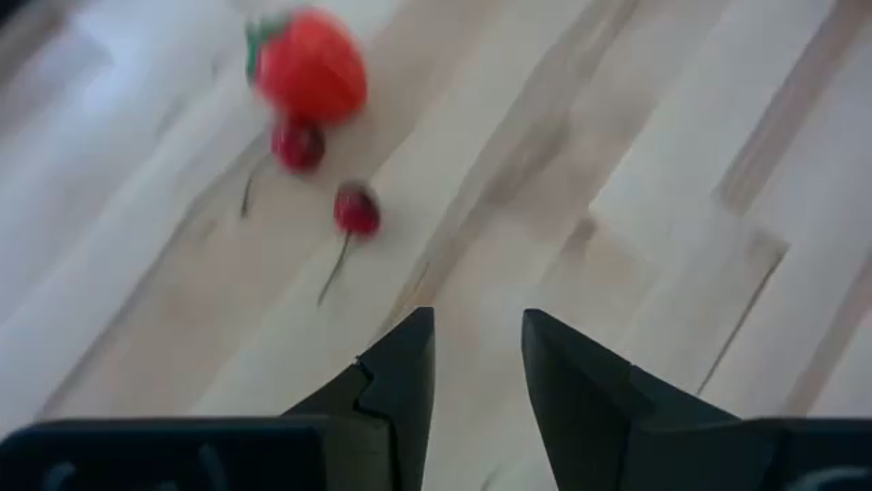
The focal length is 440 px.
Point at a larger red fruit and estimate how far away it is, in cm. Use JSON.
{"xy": [309, 75], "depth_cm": 17.3}
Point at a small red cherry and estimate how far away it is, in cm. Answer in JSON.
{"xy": [356, 210], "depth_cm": 19.0}
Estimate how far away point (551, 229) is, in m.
0.20
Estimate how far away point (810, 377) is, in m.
0.20
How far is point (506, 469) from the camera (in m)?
0.19
